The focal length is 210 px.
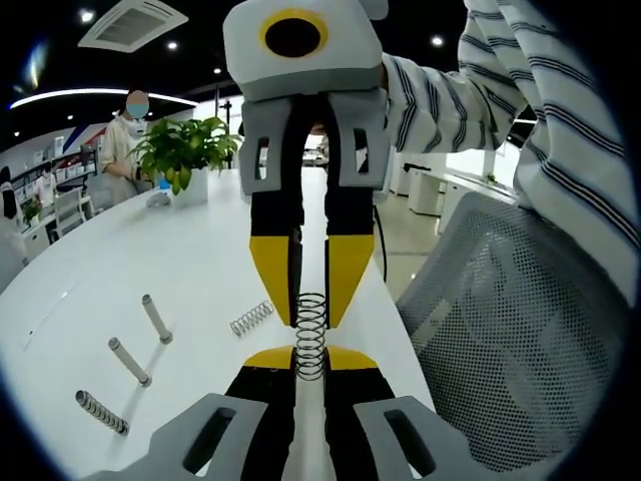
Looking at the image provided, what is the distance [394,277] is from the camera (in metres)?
1.834

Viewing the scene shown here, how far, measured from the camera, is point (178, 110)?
409.6 cm

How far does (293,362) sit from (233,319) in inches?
6.07

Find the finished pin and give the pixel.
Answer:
[100, 412]

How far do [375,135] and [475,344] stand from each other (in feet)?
0.689

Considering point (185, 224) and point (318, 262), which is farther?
point (185, 224)

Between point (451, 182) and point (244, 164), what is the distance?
304.9cm

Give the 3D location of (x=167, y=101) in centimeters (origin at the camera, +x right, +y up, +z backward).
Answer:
(-394.2, 393.4, -355.5)

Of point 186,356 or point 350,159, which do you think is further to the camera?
point 186,356

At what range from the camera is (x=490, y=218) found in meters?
0.165

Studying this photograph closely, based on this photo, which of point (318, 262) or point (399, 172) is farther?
point (399, 172)

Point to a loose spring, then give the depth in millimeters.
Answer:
[252,318], 216 millimeters

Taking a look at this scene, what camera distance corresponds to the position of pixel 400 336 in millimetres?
202

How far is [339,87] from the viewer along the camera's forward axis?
9.1 centimetres

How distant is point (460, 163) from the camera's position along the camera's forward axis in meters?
3.428

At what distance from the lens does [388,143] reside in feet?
0.303

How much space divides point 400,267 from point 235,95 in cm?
563.4

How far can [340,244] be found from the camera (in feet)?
0.310

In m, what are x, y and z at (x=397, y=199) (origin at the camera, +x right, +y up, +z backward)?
(1.805, 1.093, -4.367)
